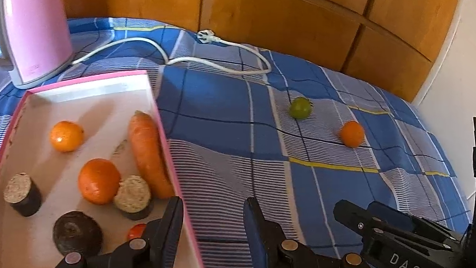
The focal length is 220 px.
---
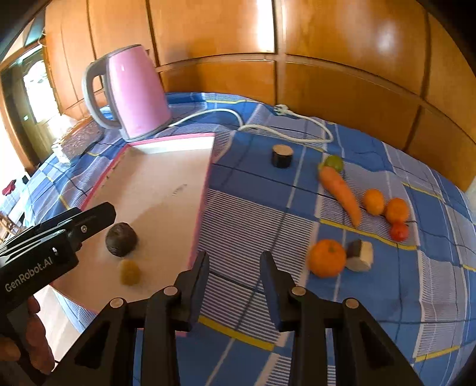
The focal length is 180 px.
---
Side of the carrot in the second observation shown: right.
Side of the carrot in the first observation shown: left.
